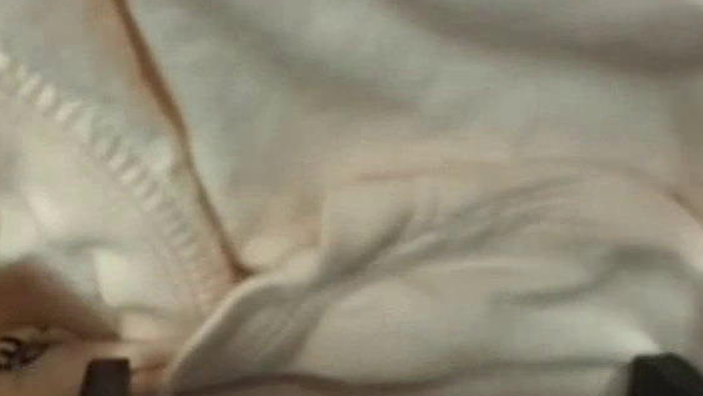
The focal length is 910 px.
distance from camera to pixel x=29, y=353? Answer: 0.163 m
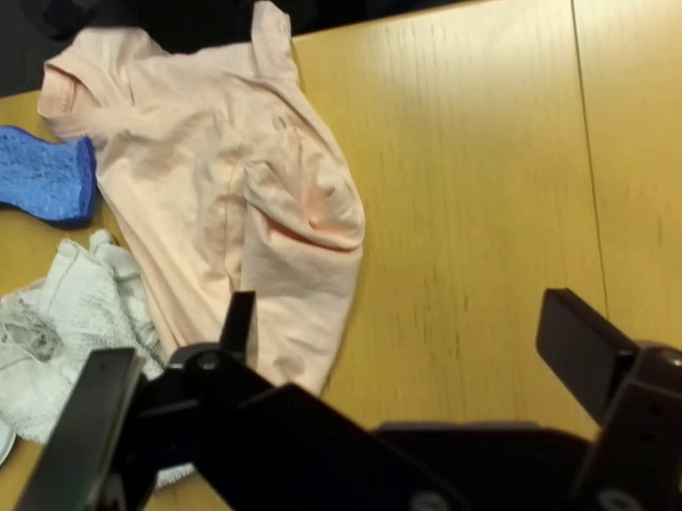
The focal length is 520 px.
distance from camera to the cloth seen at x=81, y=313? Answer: 0.376 m
